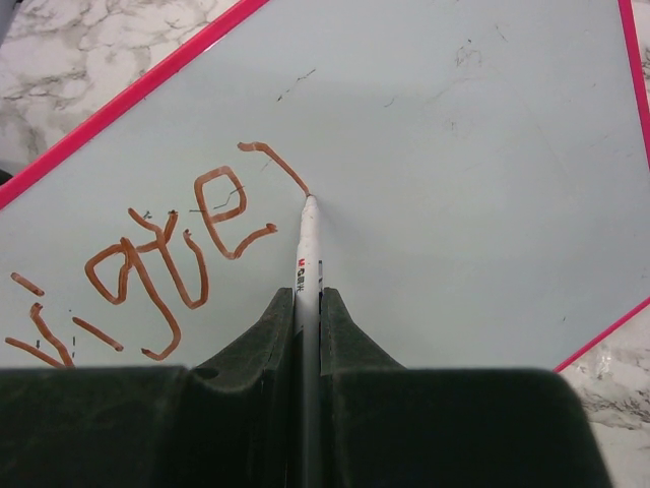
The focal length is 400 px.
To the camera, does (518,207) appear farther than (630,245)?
No

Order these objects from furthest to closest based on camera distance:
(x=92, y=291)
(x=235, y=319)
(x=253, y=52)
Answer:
(x=235, y=319) → (x=92, y=291) → (x=253, y=52)

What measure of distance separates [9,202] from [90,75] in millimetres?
438

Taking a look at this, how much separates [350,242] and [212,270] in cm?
6.4

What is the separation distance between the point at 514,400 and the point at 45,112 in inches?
24.29

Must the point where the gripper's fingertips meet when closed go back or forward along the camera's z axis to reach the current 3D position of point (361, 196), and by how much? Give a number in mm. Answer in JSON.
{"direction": "forward", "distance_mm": 31}

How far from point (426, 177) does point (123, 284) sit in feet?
0.463

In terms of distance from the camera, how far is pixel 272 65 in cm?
14.6

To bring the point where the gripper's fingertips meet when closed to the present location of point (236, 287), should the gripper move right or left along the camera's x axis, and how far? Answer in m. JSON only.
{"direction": "left", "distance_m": 0.036}

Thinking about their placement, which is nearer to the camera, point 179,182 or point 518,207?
point 179,182

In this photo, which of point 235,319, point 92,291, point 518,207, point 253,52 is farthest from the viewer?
point 518,207

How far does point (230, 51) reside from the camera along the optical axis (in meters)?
0.140

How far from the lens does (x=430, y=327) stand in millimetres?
232

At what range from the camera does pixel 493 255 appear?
8.64 inches

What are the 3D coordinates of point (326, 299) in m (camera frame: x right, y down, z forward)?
(0.000, 0.017, 0.129)

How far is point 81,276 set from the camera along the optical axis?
0.160 m

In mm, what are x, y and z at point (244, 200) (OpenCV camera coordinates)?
(-35, -19, 166)

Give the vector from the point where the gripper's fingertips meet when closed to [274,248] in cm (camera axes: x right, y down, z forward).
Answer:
(-1.8, -1.9, 3.0)

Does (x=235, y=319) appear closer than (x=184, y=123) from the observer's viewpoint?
No

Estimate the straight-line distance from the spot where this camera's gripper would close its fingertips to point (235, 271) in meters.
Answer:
0.046

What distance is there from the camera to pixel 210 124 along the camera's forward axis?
0.488 ft

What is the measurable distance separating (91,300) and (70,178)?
53 mm

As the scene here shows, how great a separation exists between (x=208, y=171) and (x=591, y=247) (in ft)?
0.739

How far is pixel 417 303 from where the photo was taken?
0.727 ft

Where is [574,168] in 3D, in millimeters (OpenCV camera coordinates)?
(130, -41, 208)

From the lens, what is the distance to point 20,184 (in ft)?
0.461

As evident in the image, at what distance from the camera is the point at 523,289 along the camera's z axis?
9.37 inches
